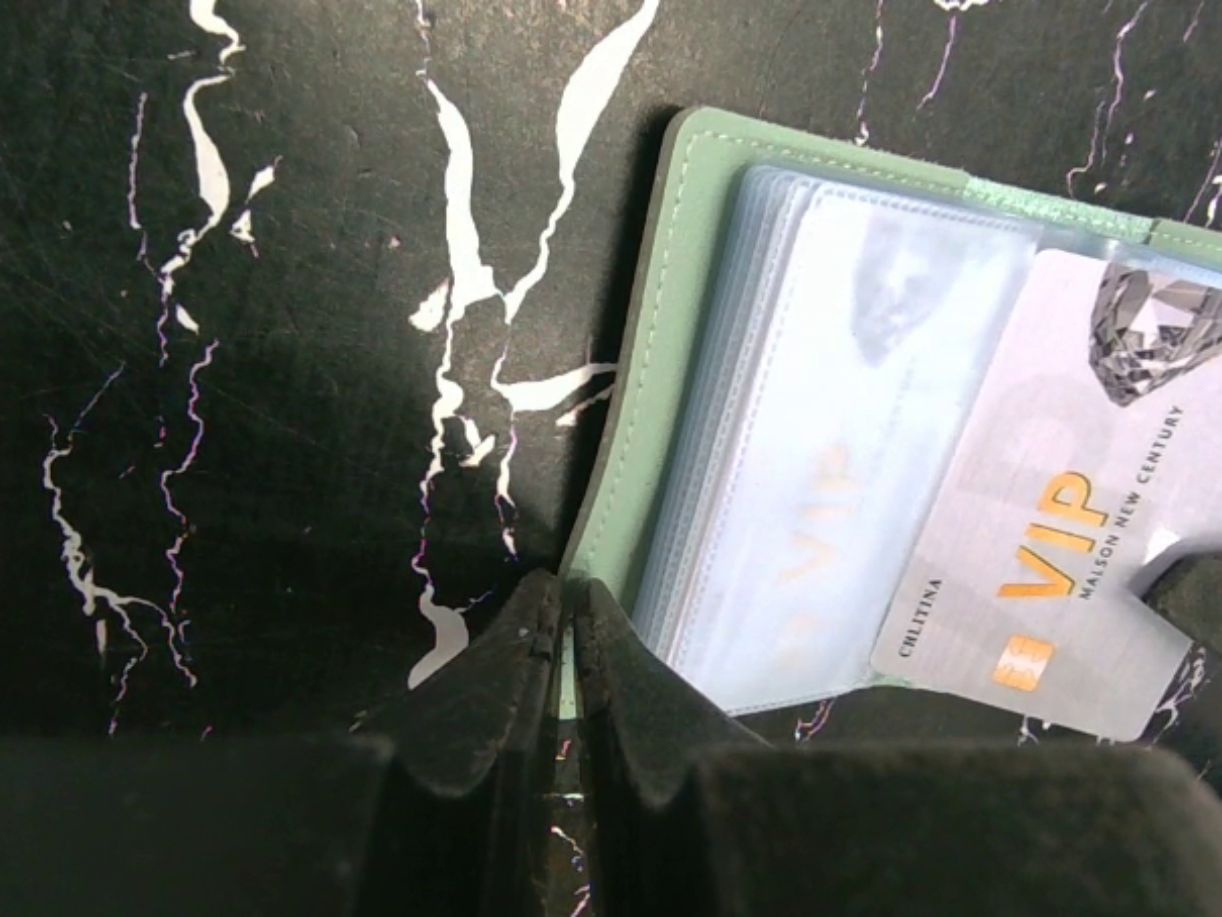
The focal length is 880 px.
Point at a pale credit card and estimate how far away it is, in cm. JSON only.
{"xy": [1160, 380], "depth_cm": 14.6}
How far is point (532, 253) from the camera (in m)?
0.125
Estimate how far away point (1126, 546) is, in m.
0.156
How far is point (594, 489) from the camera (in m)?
0.143
